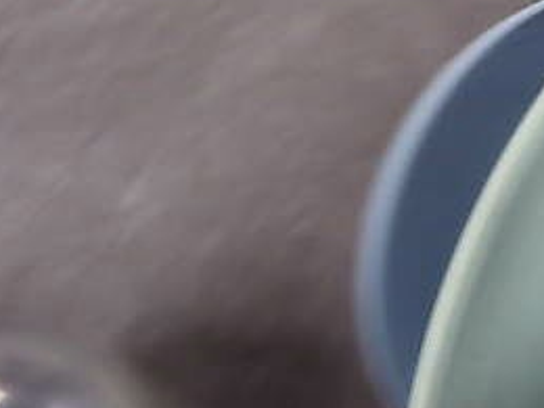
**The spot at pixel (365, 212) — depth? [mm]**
554 millimeters

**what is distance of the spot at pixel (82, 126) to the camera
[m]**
0.712 meters

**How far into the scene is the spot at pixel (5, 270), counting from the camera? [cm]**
65.1 centimeters

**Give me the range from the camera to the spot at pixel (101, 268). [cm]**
61.6 centimeters

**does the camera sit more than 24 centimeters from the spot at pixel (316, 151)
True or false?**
true

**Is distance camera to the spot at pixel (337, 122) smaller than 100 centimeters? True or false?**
true

